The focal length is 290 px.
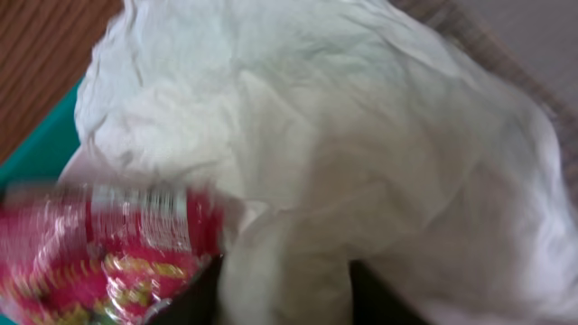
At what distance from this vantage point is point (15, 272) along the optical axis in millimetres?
98

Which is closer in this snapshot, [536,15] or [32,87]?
[536,15]

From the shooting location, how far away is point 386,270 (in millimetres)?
90

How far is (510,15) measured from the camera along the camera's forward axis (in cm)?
8.7

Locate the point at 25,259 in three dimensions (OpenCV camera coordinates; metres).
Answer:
(-0.087, 0.033, 0.097)

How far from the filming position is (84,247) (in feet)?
0.313

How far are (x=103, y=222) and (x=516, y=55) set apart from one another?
0.454 ft

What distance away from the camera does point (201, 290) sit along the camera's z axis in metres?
0.073

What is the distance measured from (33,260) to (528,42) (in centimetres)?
17.1

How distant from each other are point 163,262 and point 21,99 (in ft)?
0.438

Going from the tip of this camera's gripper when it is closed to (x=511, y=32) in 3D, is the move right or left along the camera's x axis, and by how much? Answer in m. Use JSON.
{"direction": "right", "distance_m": 0.068}

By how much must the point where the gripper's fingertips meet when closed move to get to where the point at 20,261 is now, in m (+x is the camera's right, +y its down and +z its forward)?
(-0.089, -0.001, 0.003)

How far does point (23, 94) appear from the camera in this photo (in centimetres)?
15.3

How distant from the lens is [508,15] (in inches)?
3.43

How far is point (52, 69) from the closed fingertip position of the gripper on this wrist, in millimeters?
153

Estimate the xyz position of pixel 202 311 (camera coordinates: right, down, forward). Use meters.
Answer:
(-0.021, 0.038, 0.074)

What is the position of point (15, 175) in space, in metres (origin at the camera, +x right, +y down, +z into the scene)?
(-0.129, 0.007, 0.138)

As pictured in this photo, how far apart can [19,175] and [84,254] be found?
0.255 feet

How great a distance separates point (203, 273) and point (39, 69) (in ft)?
0.490

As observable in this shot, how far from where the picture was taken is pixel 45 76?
0.148 metres

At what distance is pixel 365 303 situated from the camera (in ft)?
0.258

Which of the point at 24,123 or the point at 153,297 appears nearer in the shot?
the point at 153,297

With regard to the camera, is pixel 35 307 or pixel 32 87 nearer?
pixel 35 307

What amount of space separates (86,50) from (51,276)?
4.10 inches
